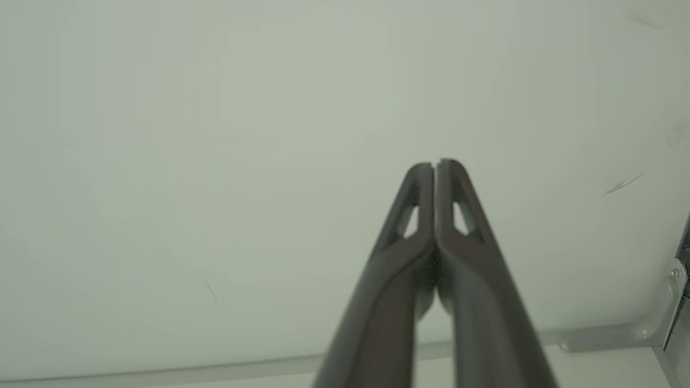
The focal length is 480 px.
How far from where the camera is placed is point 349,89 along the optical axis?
58.7cm

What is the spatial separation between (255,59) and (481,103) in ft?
0.92

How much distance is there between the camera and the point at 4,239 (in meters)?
0.77

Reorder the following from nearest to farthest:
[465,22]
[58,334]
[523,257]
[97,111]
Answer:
[465,22] → [97,111] → [523,257] → [58,334]

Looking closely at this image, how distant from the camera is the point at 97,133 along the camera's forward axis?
643mm

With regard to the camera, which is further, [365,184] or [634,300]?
[634,300]

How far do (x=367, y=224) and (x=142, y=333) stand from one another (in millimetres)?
469

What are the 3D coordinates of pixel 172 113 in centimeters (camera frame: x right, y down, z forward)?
(-21.1, -10.2, 61.9)

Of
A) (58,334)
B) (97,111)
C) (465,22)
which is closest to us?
(465,22)

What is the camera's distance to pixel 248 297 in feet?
2.76

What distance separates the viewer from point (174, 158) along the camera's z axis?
665 millimetres

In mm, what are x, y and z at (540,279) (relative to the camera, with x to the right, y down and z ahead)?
(336, 148, 797)

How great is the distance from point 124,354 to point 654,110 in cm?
97.5

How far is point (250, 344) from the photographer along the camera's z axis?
920mm

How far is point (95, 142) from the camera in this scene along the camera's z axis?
0.65 m

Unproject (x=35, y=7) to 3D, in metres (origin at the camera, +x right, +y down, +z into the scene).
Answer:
(-0.334, -0.203, 0.542)

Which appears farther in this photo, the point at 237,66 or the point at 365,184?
the point at 365,184

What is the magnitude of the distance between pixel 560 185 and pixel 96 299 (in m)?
0.76

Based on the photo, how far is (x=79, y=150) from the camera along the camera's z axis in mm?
662

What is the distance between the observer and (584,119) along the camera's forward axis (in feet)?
1.95

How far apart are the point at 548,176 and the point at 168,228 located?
0.56 meters

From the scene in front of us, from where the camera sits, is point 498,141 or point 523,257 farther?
point 523,257

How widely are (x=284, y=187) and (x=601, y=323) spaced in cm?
64.5
